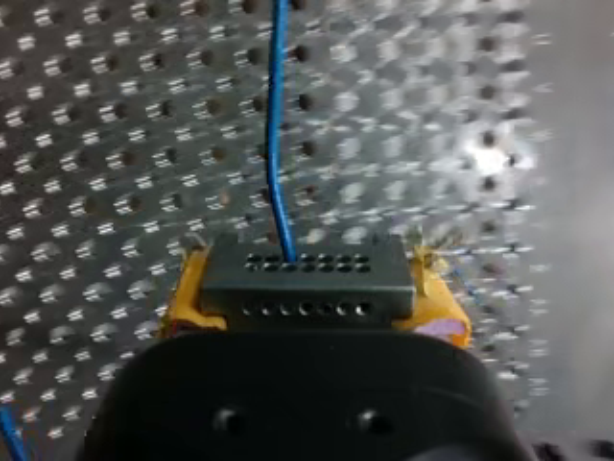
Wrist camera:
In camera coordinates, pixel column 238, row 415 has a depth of 74mm.
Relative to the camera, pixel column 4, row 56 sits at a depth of 243mm.
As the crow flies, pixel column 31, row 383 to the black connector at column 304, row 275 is 212mm.
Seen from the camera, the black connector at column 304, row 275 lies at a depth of 119mm.
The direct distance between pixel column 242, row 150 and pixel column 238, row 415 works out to 190mm.
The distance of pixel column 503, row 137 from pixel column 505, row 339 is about 95mm.
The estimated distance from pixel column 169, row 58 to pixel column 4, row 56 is 69mm.
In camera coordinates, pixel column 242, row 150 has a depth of 253mm.
